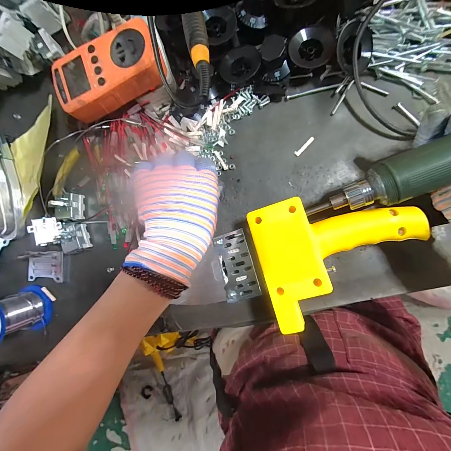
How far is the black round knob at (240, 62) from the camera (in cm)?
26.7
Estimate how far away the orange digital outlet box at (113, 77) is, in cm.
27.0
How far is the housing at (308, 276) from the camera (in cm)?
23.0
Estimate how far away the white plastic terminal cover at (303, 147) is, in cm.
27.1
